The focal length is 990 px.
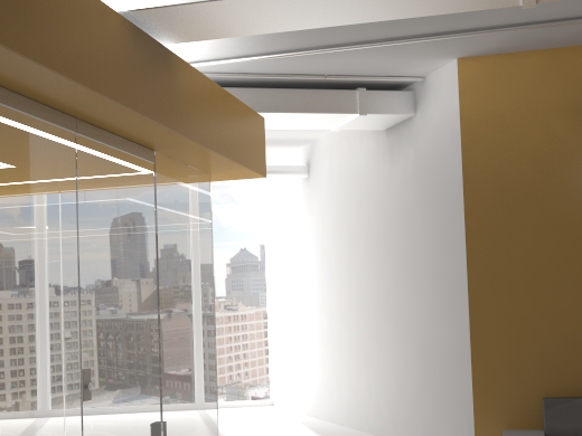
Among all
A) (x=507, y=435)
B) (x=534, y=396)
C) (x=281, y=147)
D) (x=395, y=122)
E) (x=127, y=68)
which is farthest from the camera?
(x=281, y=147)

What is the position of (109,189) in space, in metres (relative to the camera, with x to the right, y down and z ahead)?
(-1.53, -0.24, 8.26)

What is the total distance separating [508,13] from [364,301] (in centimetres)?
543

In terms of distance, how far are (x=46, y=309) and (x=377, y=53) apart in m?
5.37

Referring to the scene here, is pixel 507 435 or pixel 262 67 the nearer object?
pixel 507 435

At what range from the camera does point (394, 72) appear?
38.9 feet

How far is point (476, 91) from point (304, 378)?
7051 mm

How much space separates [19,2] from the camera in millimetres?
5864

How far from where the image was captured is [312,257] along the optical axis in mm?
16311

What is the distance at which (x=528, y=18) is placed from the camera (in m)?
9.97

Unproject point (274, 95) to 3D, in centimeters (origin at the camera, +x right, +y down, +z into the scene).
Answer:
(-20, -146, 1194)

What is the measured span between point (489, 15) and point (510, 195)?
220 centimetres

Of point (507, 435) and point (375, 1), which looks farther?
point (507, 435)

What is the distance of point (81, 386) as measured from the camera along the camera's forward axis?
749 centimetres

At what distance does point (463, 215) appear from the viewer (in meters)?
11.2

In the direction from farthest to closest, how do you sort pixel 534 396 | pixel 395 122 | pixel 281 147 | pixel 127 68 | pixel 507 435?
1. pixel 281 147
2. pixel 395 122
3. pixel 534 396
4. pixel 507 435
5. pixel 127 68

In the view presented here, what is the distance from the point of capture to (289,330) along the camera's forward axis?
1759 centimetres

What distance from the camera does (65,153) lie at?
748cm

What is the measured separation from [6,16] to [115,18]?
5.58 feet

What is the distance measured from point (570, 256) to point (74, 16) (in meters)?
6.42

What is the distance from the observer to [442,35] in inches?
406

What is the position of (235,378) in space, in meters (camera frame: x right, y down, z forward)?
(-1.04, 3.01, 18.46)

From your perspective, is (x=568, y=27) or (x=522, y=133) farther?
(x=522, y=133)
